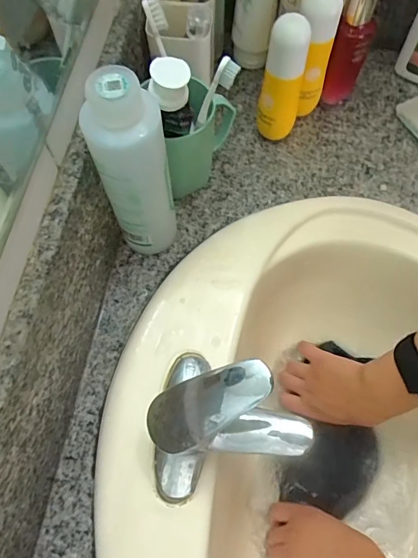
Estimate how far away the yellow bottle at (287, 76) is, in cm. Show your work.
Edges: (294, 12), (270, 140)
Real span ≈ 14.8 cm
Apparent span = √((294 - 270)² + (140 - 12)²) = 130 px
Focal length ≈ 420 px
Depth = focal length · real span / apparent span = 420 · 14.8 / 130 = 47.8 cm
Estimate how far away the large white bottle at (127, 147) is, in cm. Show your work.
Edges: (97, 68), (168, 247)
Real span ≈ 17.7 cm
Apparent span = √((168 - 97)² + (247 - 68)²) = 193 px
Depth = focal length · real span / apparent span = 420 · 17.7 / 193 = 38.5 cm
